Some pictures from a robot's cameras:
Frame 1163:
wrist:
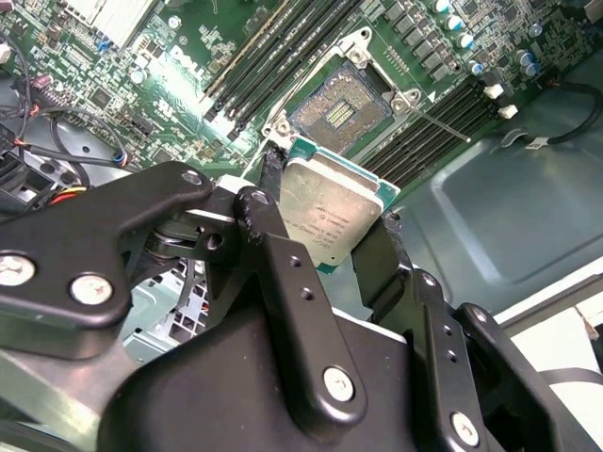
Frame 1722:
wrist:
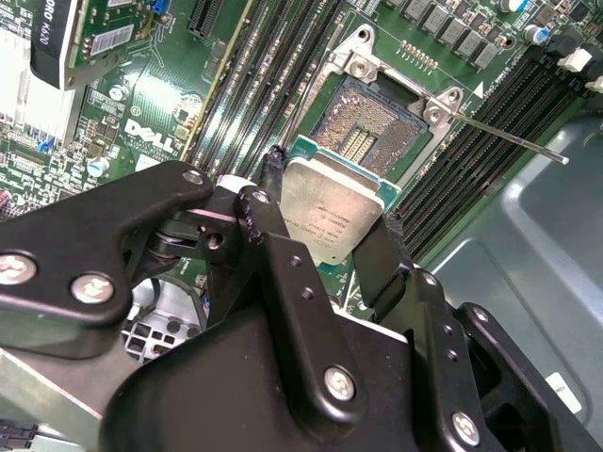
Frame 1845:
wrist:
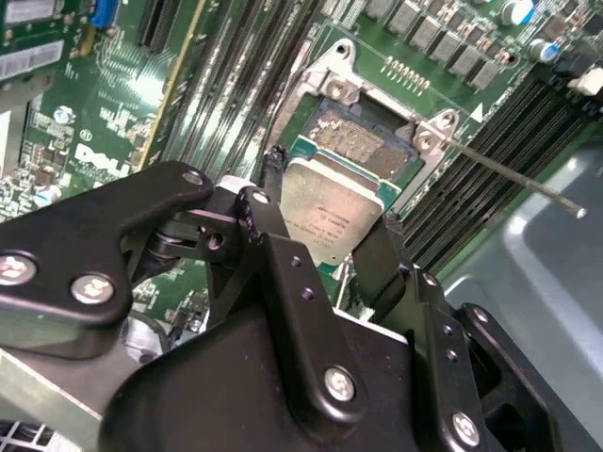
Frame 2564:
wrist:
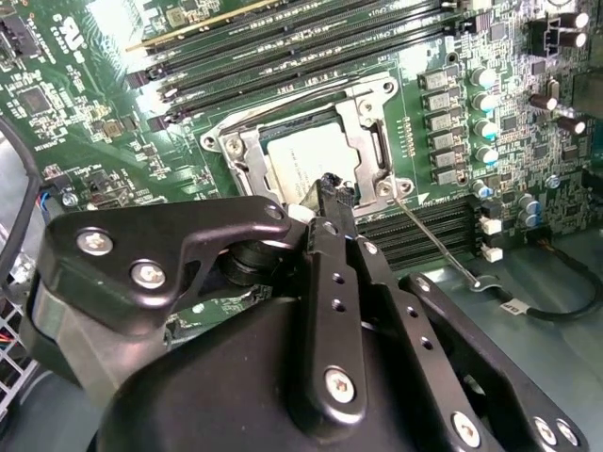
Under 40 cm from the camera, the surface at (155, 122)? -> Yes
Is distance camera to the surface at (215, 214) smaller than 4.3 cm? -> No
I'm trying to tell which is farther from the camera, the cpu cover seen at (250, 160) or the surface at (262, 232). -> The cpu cover seen at (250, 160)
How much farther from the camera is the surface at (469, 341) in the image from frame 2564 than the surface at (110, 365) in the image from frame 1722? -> 3.9 cm
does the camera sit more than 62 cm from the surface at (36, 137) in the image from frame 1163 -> No
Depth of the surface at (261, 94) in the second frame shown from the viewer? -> 18.6 cm
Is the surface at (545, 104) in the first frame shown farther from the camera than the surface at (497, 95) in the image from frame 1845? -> Yes
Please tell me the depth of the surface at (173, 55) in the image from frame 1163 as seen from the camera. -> 25.1 cm
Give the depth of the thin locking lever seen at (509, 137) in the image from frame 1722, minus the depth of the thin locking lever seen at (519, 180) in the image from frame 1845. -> 2.8 cm
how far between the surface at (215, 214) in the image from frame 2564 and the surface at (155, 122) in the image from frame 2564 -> 11.3 cm
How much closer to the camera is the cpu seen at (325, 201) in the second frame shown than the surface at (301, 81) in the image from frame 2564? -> 3.0 cm
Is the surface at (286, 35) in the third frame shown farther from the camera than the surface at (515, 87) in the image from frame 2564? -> No
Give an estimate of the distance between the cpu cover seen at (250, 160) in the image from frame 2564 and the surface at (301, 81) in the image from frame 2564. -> 4.6 cm
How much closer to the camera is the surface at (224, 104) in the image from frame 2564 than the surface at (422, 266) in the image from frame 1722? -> 6.6 cm
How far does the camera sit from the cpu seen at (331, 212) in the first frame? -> 14.8 cm
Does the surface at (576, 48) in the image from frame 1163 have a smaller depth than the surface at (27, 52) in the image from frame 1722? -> No
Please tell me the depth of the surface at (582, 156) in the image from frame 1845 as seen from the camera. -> 17.4 cm
